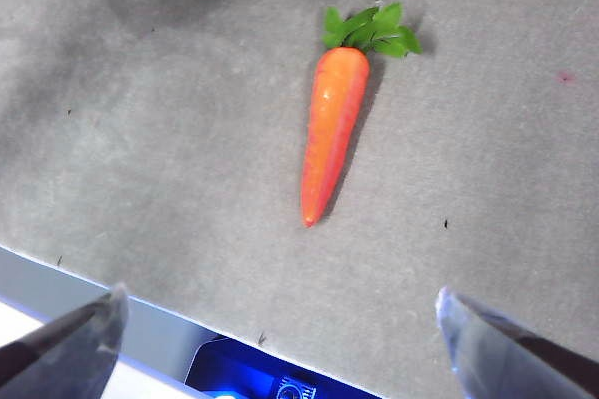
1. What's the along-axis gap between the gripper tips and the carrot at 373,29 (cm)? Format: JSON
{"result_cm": 25.3}
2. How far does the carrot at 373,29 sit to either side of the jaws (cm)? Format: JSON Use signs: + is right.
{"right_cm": 6.6}
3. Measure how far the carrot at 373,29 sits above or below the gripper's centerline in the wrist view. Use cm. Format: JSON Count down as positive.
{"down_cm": -7.9}
